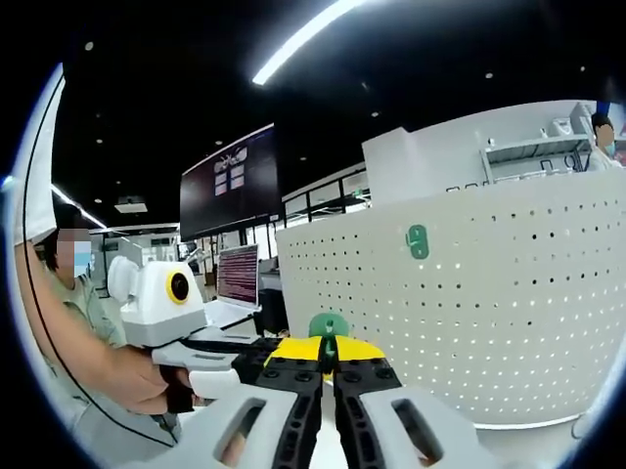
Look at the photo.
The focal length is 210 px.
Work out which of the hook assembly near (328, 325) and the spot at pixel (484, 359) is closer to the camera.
The hook assembly near (328, 325)
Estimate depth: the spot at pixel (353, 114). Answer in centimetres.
241.9 cm
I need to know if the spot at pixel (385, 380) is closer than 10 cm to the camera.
Yes
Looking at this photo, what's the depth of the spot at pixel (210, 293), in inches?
157.8 in
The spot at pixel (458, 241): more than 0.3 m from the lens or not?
No
